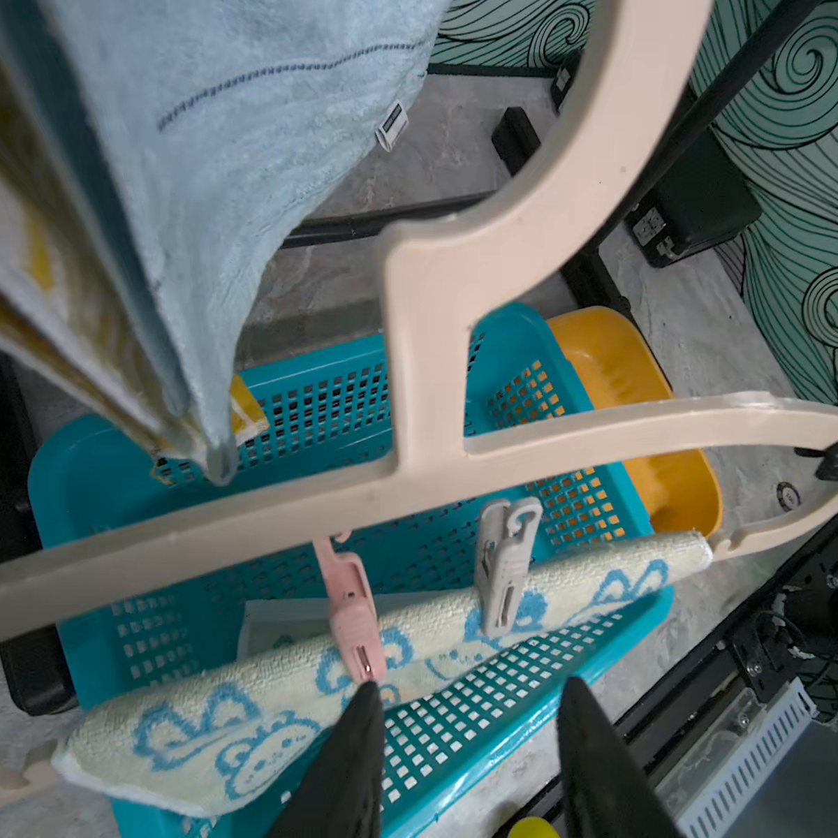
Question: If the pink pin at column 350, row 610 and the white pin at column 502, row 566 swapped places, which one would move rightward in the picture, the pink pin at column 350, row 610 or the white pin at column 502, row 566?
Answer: The pink pin.

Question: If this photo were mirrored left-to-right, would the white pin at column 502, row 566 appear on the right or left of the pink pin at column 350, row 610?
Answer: Left.

